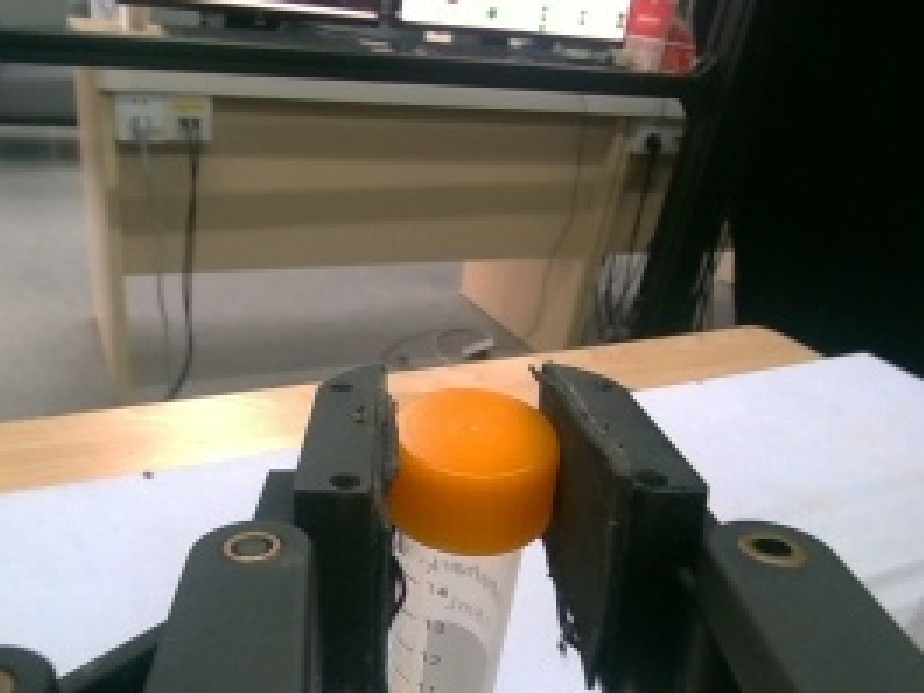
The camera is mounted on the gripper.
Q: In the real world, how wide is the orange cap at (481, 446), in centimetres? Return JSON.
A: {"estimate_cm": 1.9}
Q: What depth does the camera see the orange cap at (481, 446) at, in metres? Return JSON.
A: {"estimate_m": 0.093}
